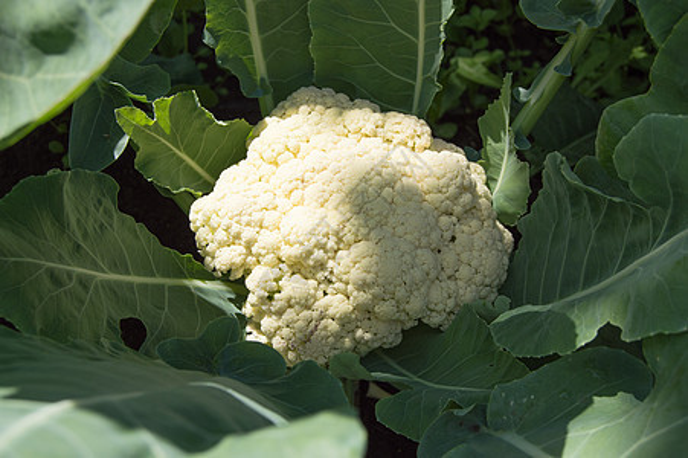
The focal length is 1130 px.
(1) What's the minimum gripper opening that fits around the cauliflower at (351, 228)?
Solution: ~18.3 cm
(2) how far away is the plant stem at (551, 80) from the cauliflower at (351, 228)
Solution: ~15.9 cm
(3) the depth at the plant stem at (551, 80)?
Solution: ~68.7 cm
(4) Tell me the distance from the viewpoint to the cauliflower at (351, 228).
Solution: ~63.8 cm
